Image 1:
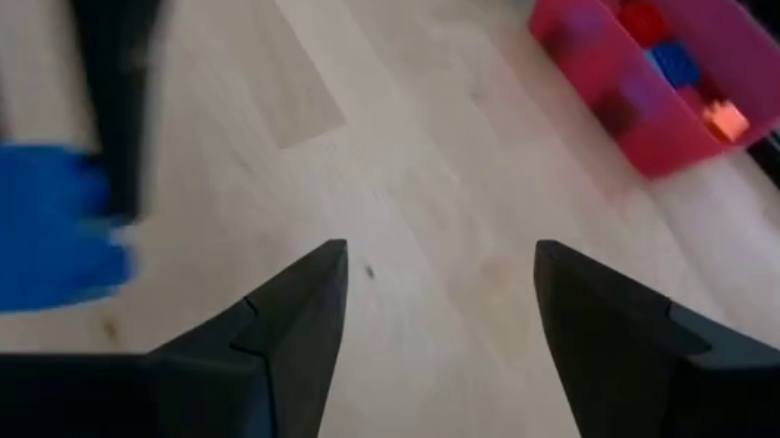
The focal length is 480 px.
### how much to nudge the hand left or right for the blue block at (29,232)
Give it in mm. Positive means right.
-80

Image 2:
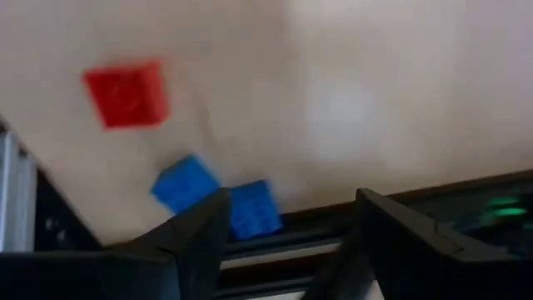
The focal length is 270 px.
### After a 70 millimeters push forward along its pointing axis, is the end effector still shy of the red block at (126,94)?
no

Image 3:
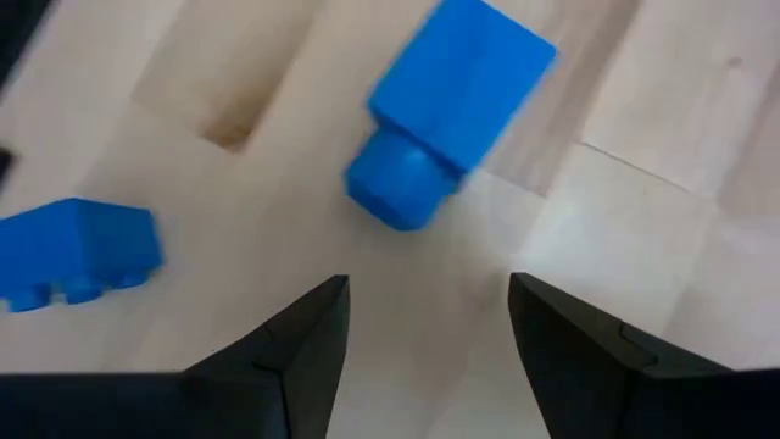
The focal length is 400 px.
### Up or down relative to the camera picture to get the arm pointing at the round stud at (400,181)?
up

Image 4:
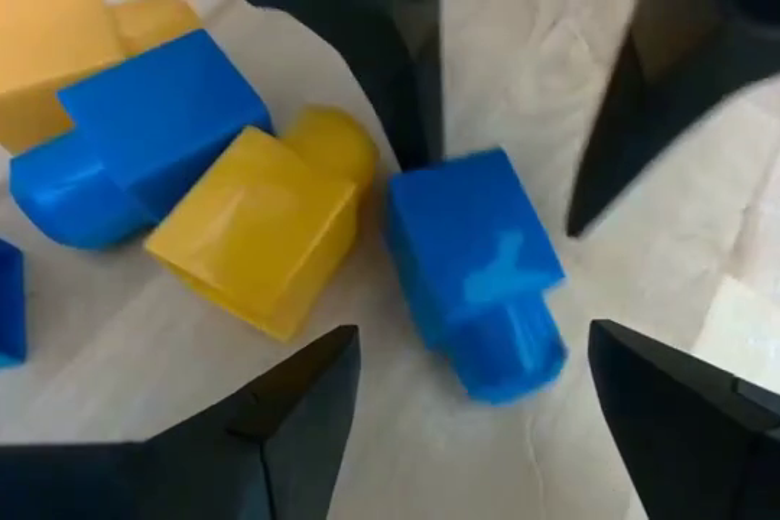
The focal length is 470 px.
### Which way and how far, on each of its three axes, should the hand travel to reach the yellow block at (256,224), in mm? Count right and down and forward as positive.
(-47, -28, 2)

